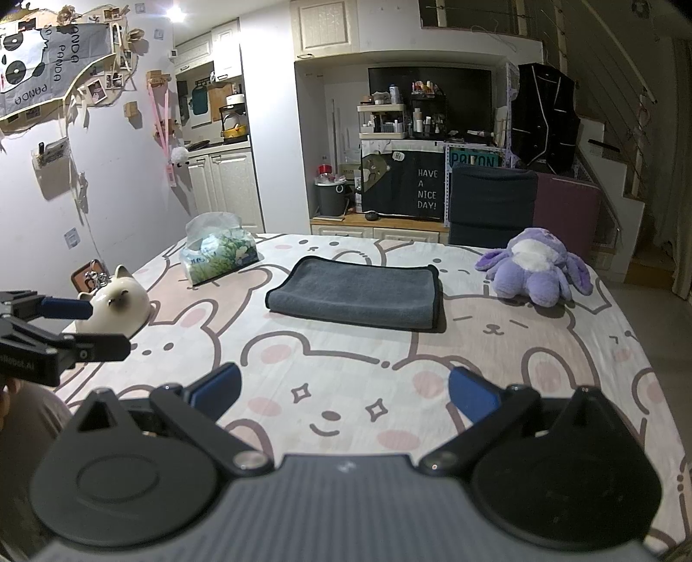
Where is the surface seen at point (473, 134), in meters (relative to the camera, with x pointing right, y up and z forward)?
(0.932, 1.164, 2.020)

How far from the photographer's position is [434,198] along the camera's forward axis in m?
2.159

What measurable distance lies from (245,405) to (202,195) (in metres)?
2.743

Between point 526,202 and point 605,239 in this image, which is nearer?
point 526,202

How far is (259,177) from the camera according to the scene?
237.7 cm

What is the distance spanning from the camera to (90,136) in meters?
0.745

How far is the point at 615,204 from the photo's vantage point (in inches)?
63.35

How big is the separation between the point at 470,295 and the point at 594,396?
526 mm

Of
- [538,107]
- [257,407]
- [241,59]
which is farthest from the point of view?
[241,59]

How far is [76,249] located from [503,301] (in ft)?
4.015

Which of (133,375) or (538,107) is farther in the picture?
(538,107)

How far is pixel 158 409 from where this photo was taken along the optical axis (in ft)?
0.243

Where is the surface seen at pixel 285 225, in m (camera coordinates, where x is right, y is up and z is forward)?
(-0.496, 0.553, 2.561)

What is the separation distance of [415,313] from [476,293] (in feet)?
0.530

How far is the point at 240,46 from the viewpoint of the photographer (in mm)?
1795

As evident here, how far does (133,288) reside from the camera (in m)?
0.533

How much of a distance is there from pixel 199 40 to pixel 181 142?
5.640 feet

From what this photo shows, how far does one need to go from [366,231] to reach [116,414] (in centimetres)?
235.8

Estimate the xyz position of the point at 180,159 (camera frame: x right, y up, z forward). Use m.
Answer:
(-0.693, 0.563, 1.137)

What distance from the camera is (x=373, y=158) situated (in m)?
2.155

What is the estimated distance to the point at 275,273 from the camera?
2.284 ft

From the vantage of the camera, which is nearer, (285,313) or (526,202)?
(285,313)

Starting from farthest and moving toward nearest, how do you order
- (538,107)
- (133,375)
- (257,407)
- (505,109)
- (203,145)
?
(203,145) → (505,109) → (538,107) → (133,375) → (257,407)
